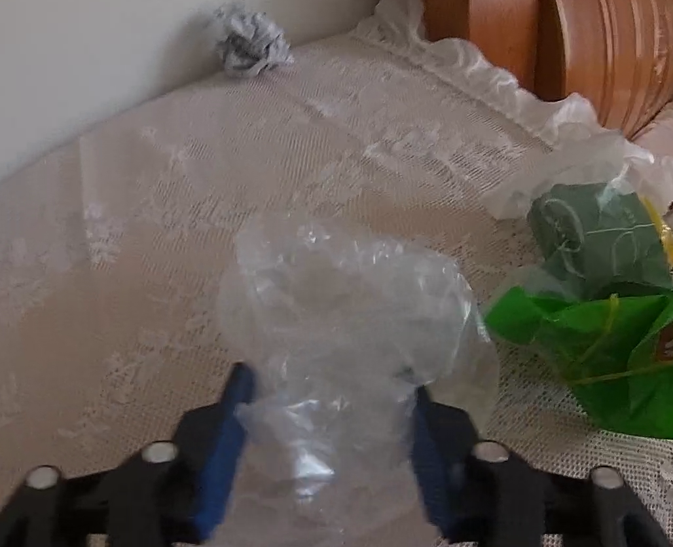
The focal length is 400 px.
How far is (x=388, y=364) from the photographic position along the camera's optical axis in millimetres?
106

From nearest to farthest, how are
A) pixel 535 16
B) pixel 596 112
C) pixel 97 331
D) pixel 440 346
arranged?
pixel 440 346 → pixel 97 331 → pixel 535 16 → pixel 596 112

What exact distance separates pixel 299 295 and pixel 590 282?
111 mm

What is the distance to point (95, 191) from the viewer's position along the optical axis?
0.707 ft

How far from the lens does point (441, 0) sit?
0.291 metres

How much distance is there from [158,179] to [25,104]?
151mm

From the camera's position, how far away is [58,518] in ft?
0.170

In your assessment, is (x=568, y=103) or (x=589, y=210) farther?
(x=568, y=103)

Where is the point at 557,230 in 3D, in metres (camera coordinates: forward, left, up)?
(0.145, -0.089, 0.018)

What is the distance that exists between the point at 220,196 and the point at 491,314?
0.149m

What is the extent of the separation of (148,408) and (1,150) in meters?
0.258

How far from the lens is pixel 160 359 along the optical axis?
15.3cm

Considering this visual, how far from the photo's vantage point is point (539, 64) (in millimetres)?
374

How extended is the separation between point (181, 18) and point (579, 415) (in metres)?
0.364

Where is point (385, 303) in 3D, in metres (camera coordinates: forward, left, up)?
(0.111, -0.014, -0.008)

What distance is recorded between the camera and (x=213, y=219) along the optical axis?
198mm

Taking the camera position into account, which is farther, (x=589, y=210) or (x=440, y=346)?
(x=589, y=210)

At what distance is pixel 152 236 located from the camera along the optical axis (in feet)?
0.631

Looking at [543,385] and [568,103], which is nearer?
[543,385]

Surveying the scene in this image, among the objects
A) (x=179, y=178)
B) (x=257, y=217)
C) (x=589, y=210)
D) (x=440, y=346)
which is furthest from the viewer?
(x=179, y=178)

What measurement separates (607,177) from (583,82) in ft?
1.226

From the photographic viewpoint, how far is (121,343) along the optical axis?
0.513ft

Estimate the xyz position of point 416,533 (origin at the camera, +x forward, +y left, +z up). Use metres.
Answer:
(0.114, -0.028, -0.087)
